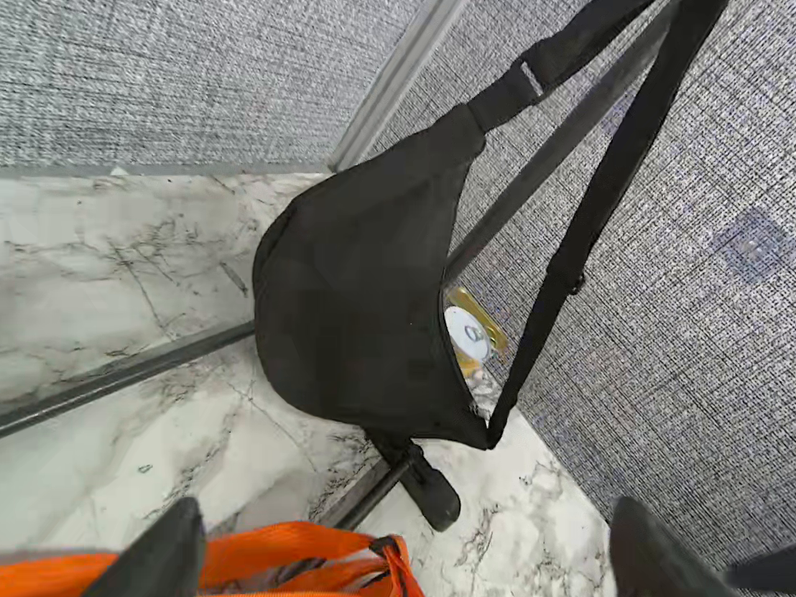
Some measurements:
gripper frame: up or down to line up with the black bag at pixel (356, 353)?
Move the gripper down.
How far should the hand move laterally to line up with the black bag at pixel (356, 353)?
I'd say 2.8 centimeters left.
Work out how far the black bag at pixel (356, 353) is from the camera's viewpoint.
32.2 centimeters.
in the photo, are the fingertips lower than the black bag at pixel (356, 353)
Yes.
